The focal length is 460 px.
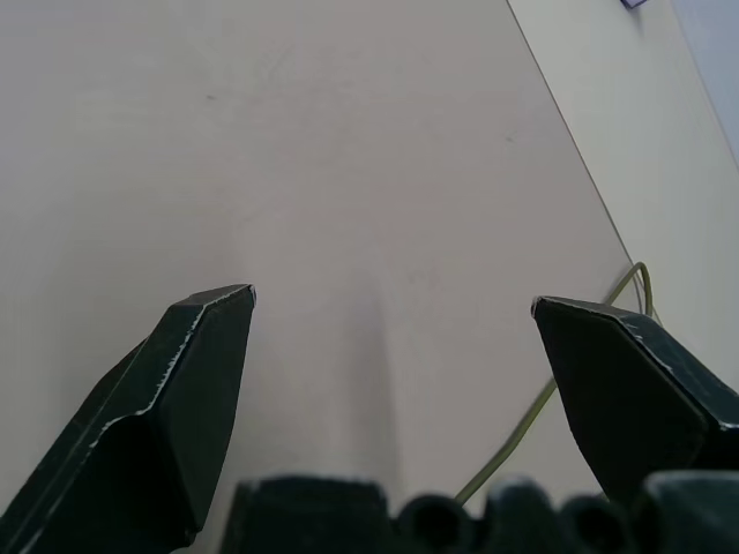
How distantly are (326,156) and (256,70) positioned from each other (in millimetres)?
40

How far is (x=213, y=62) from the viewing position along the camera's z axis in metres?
0.15

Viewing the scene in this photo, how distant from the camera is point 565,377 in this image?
0.09 metres

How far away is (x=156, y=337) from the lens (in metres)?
0.07

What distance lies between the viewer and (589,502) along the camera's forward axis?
5.5 centimetres

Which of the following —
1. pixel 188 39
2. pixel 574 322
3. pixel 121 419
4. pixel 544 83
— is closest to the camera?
pixel 121 419

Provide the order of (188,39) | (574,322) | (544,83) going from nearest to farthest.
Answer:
(574,322)
(188,39)
(544,83)

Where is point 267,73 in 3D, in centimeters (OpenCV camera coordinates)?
(-3.6, -7.5, 16.9)

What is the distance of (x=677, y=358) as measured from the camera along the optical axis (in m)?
0.06

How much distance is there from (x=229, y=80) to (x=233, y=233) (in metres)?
0.06

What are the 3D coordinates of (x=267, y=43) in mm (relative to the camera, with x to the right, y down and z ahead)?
(-36, -86, 170)

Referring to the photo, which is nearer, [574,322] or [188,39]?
[574,322]

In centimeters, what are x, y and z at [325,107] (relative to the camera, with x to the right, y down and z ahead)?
(-1.6, -6.7, 18.5)

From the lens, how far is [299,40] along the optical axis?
0.18 metres

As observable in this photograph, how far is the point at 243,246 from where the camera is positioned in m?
0.15

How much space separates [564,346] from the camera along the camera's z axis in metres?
0.09

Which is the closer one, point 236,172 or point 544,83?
point 236,172

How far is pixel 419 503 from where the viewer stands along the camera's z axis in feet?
0.20

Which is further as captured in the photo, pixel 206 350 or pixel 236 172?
pixel 236 172

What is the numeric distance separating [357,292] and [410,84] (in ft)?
0.36

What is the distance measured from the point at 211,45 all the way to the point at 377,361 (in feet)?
0.42

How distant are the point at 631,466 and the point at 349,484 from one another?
0.04 meters
